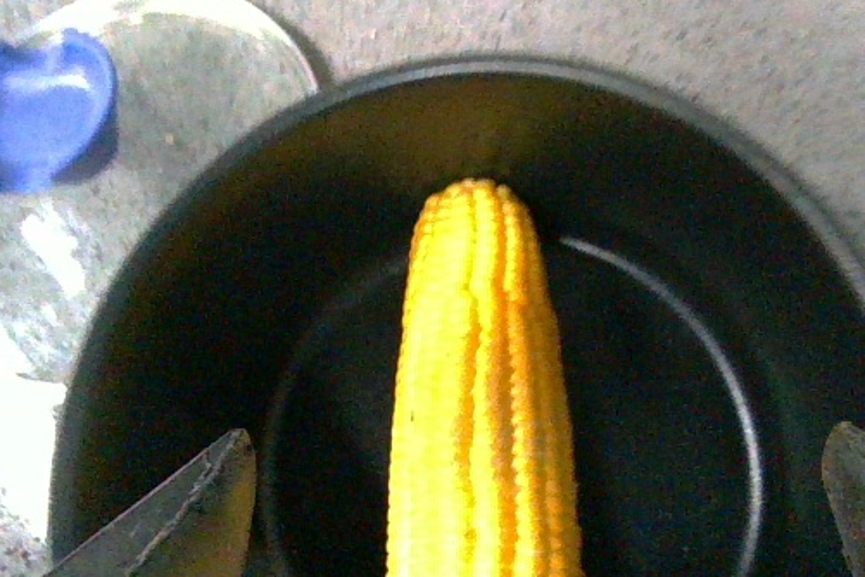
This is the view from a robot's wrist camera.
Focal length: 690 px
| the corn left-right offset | 0.008 meters left. |
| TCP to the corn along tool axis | 0.046 meters. |
